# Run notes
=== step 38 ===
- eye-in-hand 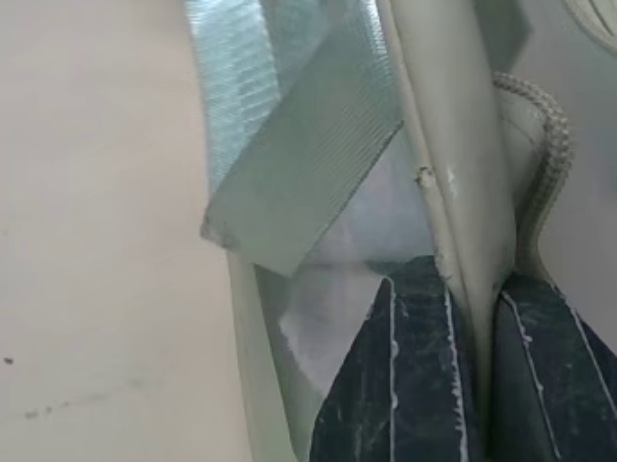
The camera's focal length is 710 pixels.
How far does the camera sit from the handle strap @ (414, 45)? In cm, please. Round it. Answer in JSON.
{"value_cm": 9}
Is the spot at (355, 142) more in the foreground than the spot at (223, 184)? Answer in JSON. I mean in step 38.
{"value": true}
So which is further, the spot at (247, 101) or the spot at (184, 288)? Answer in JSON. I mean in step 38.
{"value": "spot at (184, 288)"}
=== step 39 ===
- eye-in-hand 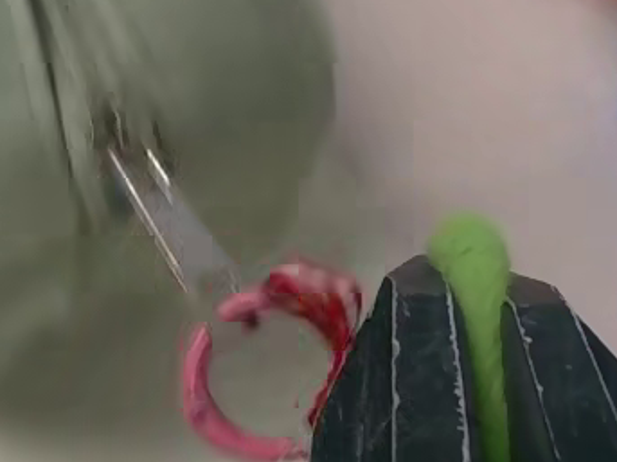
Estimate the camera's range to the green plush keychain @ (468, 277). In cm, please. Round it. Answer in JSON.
{"value_cm": 8}
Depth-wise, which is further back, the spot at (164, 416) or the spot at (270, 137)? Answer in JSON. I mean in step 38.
{"value": "spot at (164, 416)"}
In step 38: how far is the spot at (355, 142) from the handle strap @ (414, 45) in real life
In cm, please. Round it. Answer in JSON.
{"value_cm": 2}
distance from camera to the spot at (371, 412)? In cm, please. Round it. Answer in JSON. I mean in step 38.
{"value_cm": 7}
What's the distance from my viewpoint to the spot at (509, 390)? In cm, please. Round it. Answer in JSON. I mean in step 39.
{"value_cm": 7}
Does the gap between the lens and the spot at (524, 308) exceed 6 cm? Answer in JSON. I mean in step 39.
{"value": true}
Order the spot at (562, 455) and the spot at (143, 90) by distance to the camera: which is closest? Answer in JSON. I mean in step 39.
{"value": "spot at (562, 455)"}
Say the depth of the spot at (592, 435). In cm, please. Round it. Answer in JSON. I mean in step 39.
{"value_cm": 6}
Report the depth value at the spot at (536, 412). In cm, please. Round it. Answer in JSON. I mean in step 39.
{"value_cm": 6}
